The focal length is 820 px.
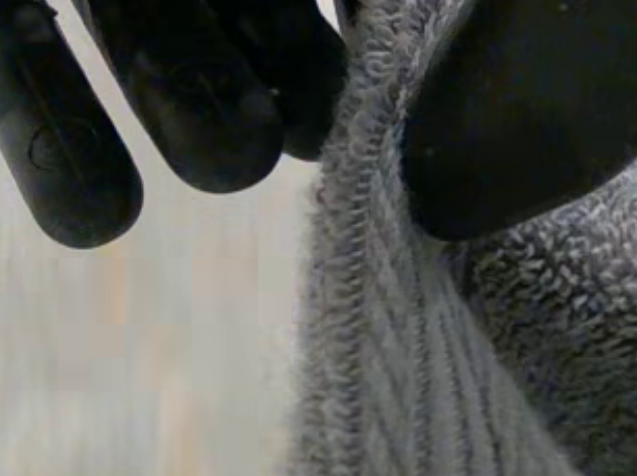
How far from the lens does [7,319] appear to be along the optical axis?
53.8 cm

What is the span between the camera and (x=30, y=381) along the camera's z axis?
0.525m

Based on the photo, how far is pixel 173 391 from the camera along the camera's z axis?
1.732ft

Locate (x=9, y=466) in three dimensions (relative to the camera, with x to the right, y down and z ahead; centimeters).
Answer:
(-19.2, 14.2, 50.8)

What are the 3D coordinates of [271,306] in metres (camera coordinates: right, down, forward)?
(-0.031, 0.046, 0.550)

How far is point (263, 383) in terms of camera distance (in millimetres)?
532

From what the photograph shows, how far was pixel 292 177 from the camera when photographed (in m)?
0.582

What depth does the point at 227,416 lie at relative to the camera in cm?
52.4

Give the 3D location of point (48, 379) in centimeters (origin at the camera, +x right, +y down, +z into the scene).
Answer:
(-17.3, 9.1, 52.7)

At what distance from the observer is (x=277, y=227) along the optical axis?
0.568 metres

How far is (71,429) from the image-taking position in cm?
51.7

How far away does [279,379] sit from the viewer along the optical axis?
1.753 ft
